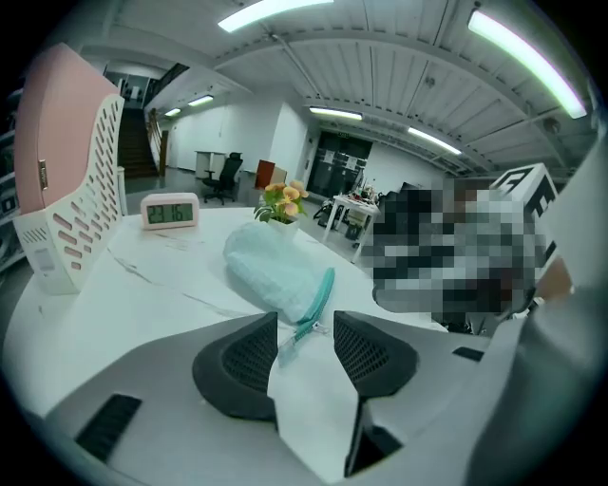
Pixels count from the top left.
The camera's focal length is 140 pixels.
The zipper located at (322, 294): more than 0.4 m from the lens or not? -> no
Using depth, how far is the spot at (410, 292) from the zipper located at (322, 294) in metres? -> Around 0.12 m.
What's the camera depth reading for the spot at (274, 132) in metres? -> 2.53 m from the camera.
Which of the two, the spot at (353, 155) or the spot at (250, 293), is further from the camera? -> The spot at (353, 155) is deeper.
